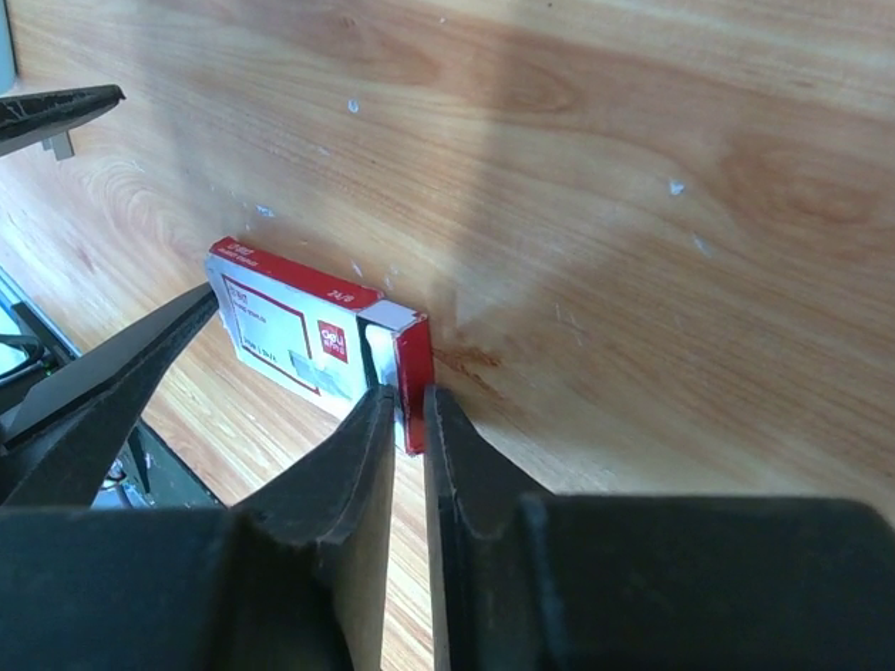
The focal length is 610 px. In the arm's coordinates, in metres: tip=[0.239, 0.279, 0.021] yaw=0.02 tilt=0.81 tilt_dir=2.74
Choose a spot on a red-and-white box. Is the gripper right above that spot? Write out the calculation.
Red-and-white box: at (329, 337)
Spot straight below the gripper: (415, 380)
Error right in the picture ≈ -0.020 m
Error up in the picture ≈ 0.009 m
Picture right, in the arm's axes = (cos(yaw), sin(yaw)) = (cos(0.02), sin(0.02)) = (1.000, 0.020)
Picture up, in the arm's axes = (-sin(yaw), cos(yaw)) = (-0.020, 1.000)
Move = error right · picture right + error up · picture up = -0.020 · (1.000, 0.020) + 0.009 · (-0.020, 1.000) = (-0.020, 0.009) m
New position = tip + move = (0.239, 0.279) + (-0.020, 0.009) = (0.219, 0.288) m
Distance to move = √((-0.020)² + 0.009²) = 0.022 m
Lined up (within 0.02 m)? 0.022 ≥ 0.02, so no
